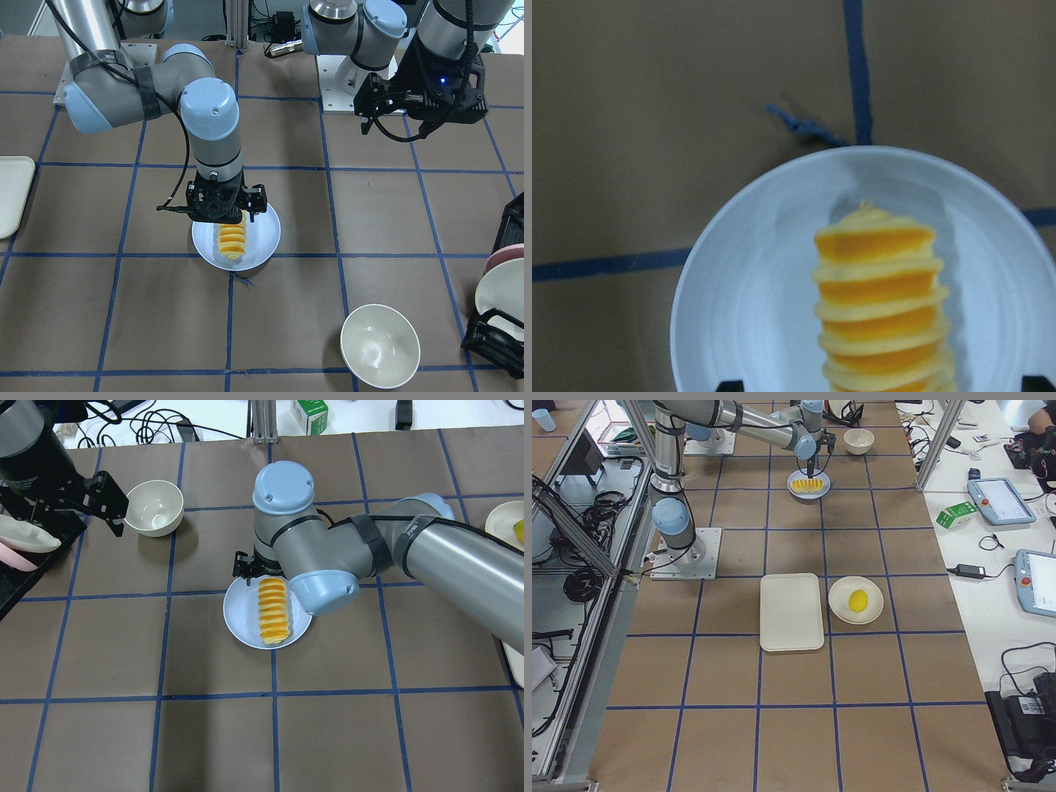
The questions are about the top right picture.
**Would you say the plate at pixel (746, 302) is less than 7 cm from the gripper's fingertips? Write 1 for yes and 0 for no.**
0

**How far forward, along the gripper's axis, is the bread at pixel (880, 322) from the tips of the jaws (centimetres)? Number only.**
4

